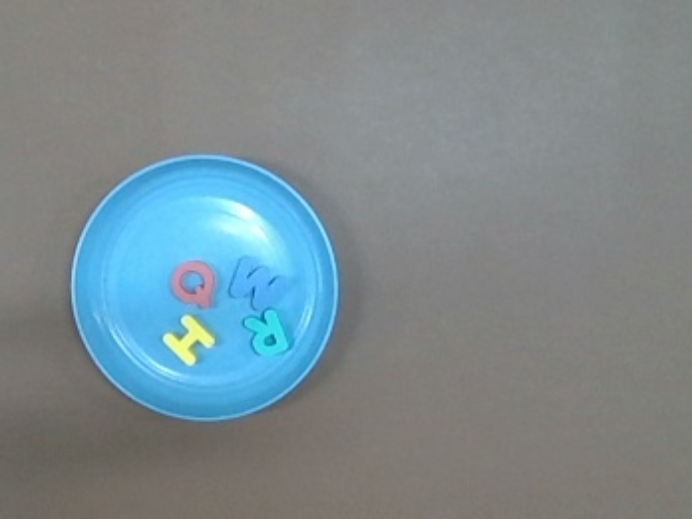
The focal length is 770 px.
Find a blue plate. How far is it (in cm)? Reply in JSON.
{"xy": [205, 263], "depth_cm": 58.3}
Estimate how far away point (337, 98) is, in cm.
56.9
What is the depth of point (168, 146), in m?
0.580
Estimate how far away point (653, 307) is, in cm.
57.5
